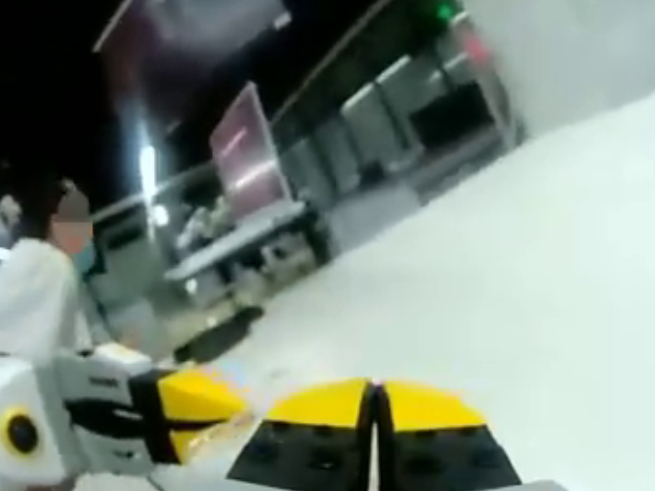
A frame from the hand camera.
Where along the depth axis is the spot at (538,435), counting from the camera? Answer in millimeters. 163
The spot at (333,103) — depth? Answer in millimeters. 4788
What's the camera depth reading for the spot at (576,395)? Answer in millimeters. 172
Is the spot at (524,300) more than 400mm from where the picture was taken? Answer yes or no. no
Need to know the nearer one: the spot at (304,76) or the spot at (418,302). spot at (418,302)
